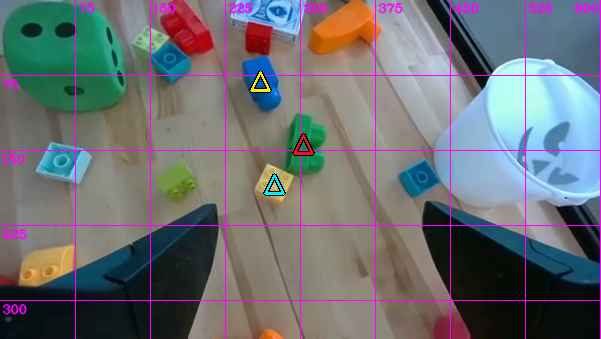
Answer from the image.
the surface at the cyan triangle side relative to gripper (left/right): left
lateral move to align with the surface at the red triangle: left by 0.9 centimetres
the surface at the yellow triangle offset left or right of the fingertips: left by 5.7 centimetres
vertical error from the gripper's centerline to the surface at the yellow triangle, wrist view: up by 2.5 centimetres
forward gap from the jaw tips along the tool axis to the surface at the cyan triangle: 20.1 centimetres
